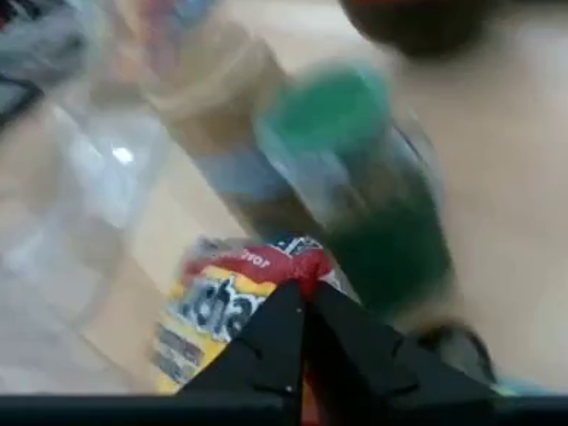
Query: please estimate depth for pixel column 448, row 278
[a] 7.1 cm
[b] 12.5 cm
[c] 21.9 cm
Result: [c] 21.9 cm
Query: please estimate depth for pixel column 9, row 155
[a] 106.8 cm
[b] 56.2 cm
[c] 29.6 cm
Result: [b] 56.2 cm
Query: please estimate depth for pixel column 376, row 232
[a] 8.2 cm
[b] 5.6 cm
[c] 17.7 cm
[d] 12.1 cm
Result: [c] 17.7 cm
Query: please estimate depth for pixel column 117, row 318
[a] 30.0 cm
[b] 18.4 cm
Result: [a] 30.0 cm
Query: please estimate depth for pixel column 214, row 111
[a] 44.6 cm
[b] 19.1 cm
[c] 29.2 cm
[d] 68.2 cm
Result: [b] 19.1 cm
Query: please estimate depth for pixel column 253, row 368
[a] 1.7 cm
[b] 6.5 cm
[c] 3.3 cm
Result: [b] 6.5 cm
